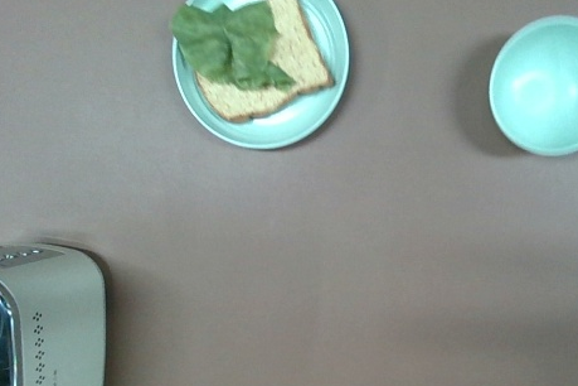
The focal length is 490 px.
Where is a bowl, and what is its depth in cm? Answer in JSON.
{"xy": [555, 76], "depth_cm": 54.1}
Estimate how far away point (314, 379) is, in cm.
62.5
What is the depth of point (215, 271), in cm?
61.1
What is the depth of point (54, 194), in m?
0.606
